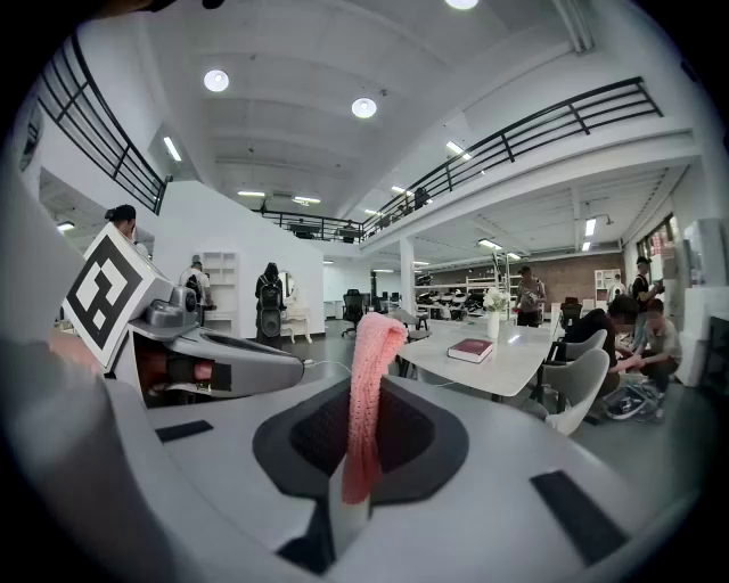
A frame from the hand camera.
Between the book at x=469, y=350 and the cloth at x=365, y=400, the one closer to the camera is the cloth.
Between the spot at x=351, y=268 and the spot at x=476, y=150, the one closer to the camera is the spot at x=476, y=150.
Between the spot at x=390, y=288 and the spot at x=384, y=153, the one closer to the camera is the spot at x=384, y=153.
